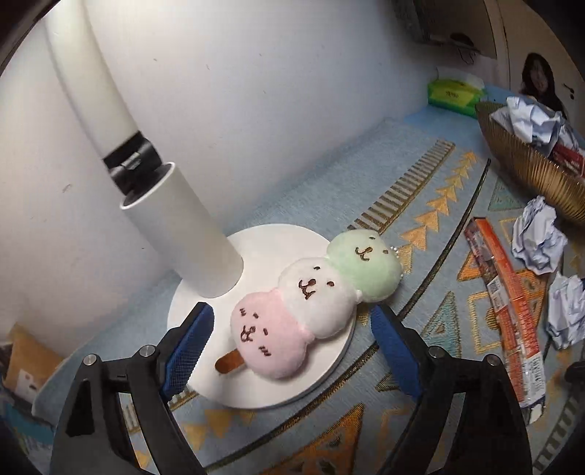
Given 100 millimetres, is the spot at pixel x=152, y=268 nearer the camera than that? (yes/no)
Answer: No.
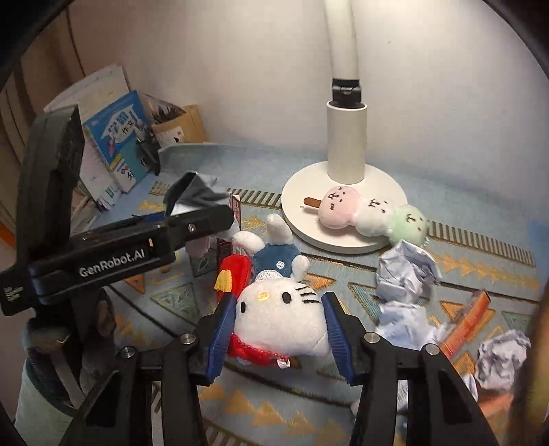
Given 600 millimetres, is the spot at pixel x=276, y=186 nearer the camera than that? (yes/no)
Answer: Yes.
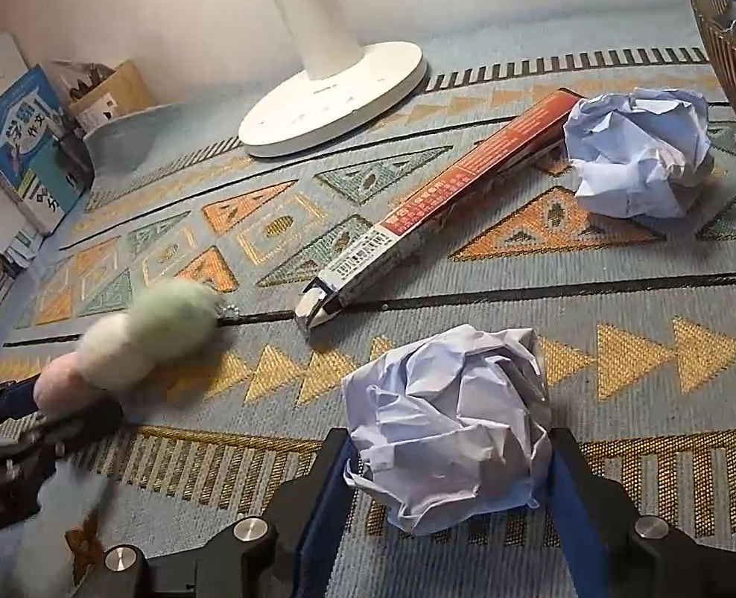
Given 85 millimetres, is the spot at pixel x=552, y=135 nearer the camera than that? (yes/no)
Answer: No.
